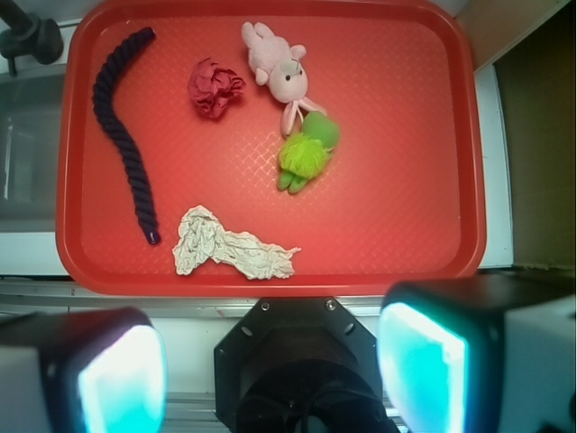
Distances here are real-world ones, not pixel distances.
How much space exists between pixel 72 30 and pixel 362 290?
411 mm

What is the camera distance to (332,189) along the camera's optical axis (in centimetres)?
29.3

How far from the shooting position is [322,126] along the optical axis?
0.265 metres

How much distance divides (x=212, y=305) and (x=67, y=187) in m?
0.178

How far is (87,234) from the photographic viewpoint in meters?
0.281

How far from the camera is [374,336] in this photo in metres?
0.273

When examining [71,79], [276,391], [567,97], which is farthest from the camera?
[71,79]

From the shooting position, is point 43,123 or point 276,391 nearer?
point 276,391

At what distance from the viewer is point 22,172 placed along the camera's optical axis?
0.290m

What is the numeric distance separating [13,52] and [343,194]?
1.220 feet

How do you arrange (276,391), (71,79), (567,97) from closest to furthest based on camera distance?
(276,391), (567,97), (71,79)

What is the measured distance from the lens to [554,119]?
0.250 m

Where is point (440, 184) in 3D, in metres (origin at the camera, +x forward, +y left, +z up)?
(0.299, -0.171, 0.037)

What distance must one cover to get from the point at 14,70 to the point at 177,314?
1.055 feet

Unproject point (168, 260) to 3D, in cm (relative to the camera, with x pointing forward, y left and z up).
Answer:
(28.3, 10.1, -3.8)

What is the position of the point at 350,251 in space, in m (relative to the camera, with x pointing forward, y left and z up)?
(0.290, -0.074, -0.030)

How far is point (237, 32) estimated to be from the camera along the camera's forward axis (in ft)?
0.979

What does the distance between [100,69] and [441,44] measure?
365 millimetres

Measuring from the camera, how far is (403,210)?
0.970 feet

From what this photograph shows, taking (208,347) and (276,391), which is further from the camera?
(208,347)

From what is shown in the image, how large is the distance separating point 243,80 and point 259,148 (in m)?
0.064

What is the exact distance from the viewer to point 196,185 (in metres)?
0.287
